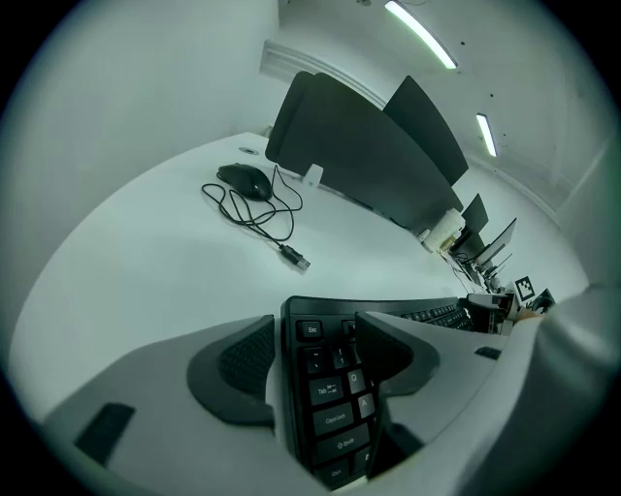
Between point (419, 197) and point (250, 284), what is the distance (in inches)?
22.55

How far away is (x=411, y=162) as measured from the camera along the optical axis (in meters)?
0.347

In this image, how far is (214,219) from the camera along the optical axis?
0.497 feet

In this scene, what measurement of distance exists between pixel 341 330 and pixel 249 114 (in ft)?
10.791

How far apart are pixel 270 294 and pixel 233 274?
0.037 meters

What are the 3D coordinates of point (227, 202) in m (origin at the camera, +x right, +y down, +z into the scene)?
(-0.117, -0.057, 0.180)

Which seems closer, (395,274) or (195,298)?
(195,298)

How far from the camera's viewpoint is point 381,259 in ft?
0.876

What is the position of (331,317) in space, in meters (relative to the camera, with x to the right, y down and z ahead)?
(0.013, 0.052, 0.098)

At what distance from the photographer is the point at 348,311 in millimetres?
104

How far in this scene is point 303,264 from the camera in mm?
158

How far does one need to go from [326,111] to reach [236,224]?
0.992 feet

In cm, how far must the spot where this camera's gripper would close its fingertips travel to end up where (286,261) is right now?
7.1

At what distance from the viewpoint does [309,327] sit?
3.49 inches

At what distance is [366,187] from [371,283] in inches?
12.14

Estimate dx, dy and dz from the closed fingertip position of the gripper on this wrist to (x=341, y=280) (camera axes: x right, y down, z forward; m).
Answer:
(0.026, -0.009, 0.066)

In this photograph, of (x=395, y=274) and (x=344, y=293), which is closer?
(x=344, y=293)

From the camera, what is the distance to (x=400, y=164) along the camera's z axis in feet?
1.153

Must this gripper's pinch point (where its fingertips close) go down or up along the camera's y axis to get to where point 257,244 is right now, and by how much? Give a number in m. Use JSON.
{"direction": "up", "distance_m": 0.053}

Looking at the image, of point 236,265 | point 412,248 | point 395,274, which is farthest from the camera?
point 412,248

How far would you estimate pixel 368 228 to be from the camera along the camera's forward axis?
349mm

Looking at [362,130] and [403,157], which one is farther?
[403,157]

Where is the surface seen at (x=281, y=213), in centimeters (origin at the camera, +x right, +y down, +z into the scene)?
(-4.8, -4.8, 22.0)

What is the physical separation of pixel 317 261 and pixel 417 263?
13.17 inches

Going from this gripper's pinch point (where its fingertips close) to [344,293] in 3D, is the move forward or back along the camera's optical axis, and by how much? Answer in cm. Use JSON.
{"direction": "forward", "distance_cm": 5.4}

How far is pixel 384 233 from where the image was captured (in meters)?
0.380

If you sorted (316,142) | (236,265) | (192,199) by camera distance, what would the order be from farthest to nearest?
(316,142) → (192,199) → (236,265)
